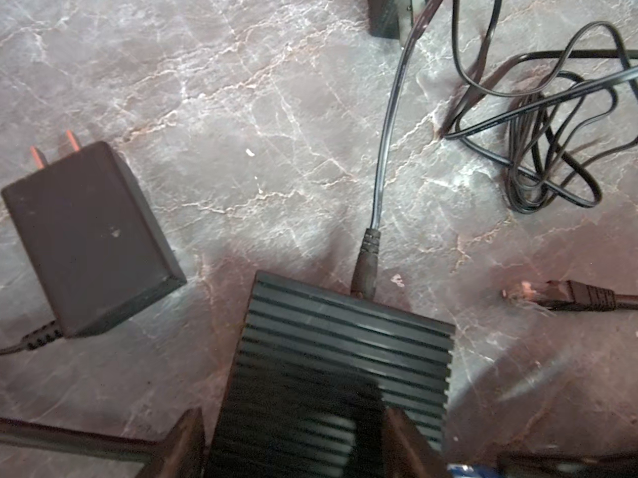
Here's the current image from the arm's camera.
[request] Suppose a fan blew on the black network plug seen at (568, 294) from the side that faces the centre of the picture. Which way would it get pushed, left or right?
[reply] right
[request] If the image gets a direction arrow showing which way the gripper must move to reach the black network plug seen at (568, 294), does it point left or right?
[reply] right
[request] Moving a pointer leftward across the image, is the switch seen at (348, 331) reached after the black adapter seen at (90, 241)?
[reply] no
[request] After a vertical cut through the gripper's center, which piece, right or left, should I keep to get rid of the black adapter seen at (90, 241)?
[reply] right
